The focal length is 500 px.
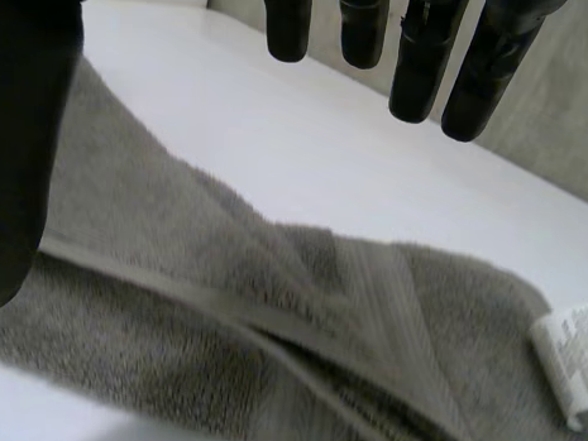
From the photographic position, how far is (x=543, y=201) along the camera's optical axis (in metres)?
0.558

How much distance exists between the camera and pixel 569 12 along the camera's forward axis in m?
0.568

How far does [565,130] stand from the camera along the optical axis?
1.945 feet

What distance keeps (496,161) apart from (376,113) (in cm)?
15.7

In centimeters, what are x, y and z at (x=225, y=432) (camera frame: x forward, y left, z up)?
(21.2, 3.0, -9.3)

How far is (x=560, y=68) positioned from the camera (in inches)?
22.99

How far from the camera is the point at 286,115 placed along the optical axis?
56.0 cm

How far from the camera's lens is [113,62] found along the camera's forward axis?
0.557 meters

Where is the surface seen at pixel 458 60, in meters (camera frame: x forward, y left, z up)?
(0.658, -0.209, 0.205)

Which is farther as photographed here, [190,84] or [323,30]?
[323,30]

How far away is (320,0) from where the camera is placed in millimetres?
767

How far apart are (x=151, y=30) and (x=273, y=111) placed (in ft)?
0.831

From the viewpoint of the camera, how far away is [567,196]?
0.589m

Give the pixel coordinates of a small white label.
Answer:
[587,362]

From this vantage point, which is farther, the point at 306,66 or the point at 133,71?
the point at 306,66

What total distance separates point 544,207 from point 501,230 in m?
0.103

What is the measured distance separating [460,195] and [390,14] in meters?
0.316

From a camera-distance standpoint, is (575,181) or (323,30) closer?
(575,181)
